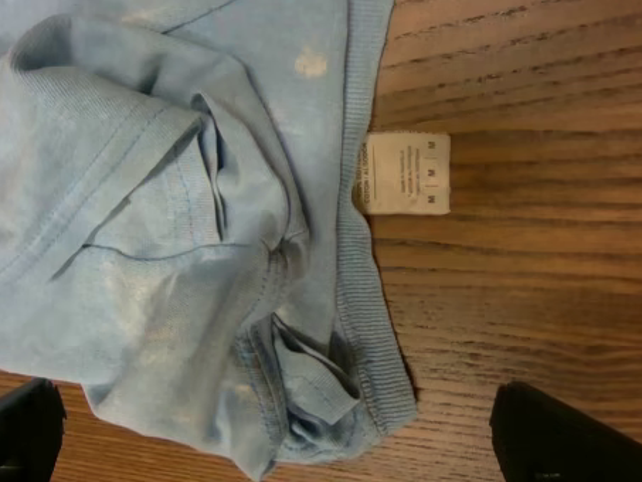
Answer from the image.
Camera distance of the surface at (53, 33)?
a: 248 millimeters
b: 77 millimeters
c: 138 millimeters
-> c: 138 millimeters
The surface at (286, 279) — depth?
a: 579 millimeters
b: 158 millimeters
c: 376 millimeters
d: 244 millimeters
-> b: 158 millimeters
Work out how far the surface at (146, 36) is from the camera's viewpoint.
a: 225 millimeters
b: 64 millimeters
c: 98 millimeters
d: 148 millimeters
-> d: 148 millimeters
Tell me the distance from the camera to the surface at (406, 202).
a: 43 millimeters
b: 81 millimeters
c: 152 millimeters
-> c: 152 millimeters
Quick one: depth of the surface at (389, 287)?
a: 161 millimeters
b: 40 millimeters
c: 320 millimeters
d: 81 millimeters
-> a: 161 millimeters
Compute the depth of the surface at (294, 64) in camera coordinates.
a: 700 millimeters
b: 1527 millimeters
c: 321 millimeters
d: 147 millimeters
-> d: 147 millimeters
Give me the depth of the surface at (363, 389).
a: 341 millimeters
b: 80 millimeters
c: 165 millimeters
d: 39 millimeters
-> c: 165 millimeters
